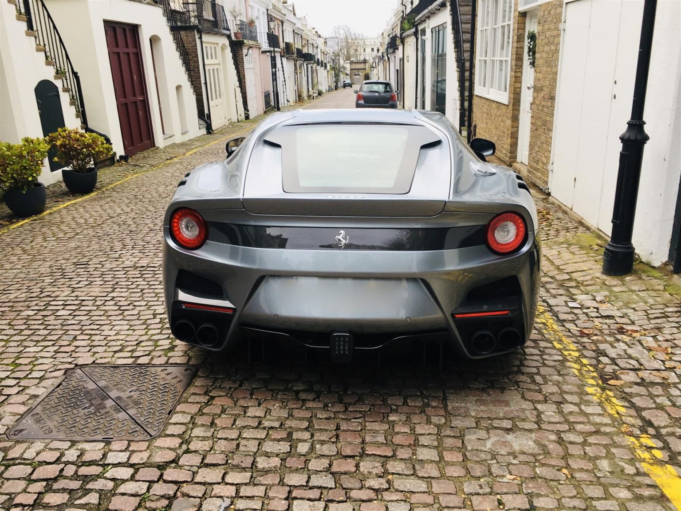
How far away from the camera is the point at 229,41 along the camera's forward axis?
28.0 metres

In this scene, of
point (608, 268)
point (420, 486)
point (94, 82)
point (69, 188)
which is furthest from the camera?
point (94, 82)

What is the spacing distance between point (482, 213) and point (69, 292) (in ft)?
13.1

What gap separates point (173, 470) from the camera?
2.76m

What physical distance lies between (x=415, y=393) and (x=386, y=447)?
0.56m

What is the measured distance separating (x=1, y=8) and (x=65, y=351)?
8.45 metres

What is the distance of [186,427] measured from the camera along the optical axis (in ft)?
10.2

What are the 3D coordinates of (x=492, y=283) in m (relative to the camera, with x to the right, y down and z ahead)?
(0.79, 0.15, 3.09)

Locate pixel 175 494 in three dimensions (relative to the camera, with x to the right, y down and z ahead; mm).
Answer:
(-725, 1047, 2599)

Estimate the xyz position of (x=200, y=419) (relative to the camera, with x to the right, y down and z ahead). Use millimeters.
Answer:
(-752, 880, 3183)

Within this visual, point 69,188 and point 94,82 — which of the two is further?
point 94,82

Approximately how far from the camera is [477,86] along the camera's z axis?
556 inches

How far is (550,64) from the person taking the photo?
27.2 feet

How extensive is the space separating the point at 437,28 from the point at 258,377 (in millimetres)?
18999

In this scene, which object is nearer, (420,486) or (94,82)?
(420,486)

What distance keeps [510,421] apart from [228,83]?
26.4 meters

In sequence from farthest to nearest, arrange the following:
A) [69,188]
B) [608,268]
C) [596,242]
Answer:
1. [69,188]
2. [596,242]
3. [608,268]

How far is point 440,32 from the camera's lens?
19.5m

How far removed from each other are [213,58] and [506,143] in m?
17.5

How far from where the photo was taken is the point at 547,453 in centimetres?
286

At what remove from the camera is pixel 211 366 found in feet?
12.5

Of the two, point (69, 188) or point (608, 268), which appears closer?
point (608, 268)

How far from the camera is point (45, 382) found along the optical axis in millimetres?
3677
